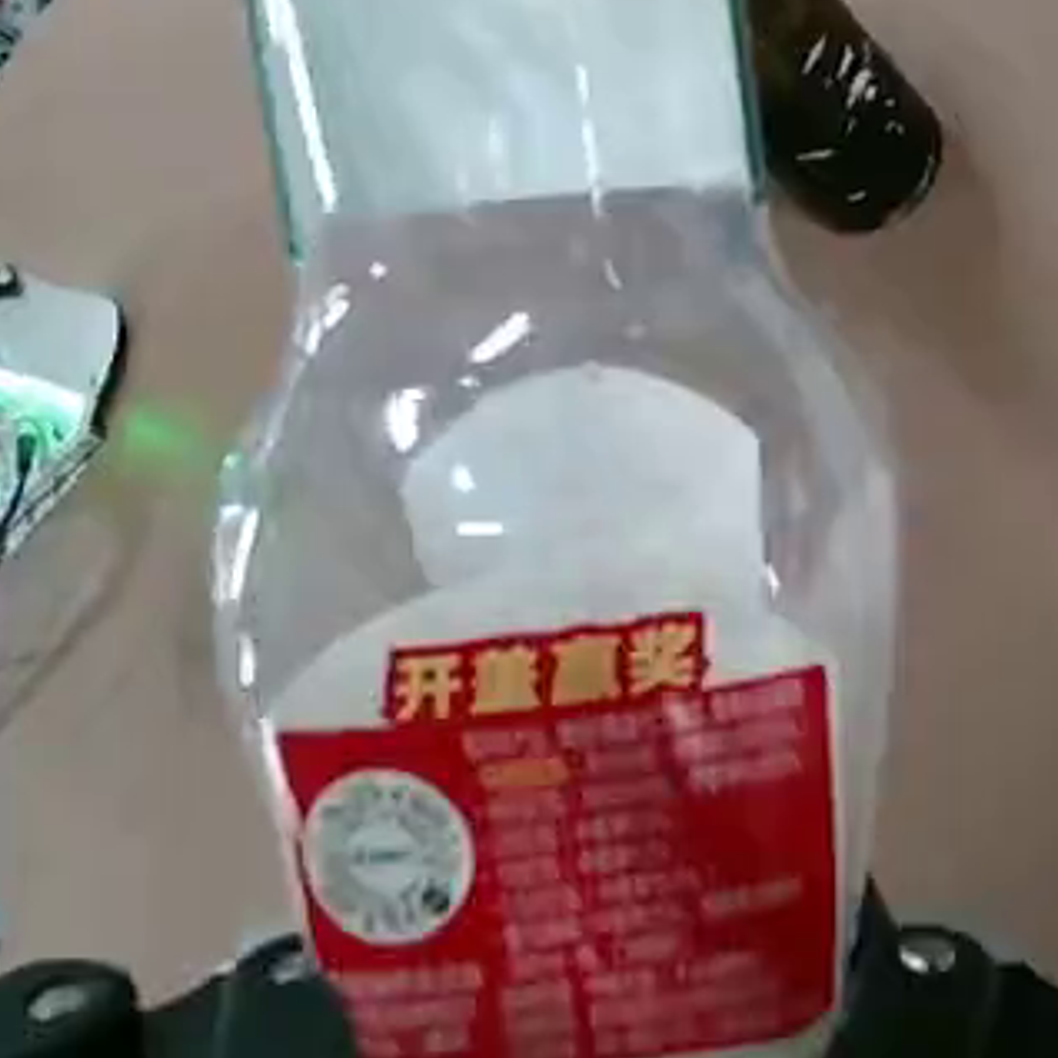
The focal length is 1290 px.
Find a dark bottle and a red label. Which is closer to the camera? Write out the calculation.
Dark bottle: pixel (853, 131), depth ≈ 61.9 cm
Red label: pixel (563, 886), depth ≈ 9.2 cm
Depths: 9.2 < 61.9
Closer: red label
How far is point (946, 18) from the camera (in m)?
0.711
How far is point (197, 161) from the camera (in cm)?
114.7
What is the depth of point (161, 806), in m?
0.838
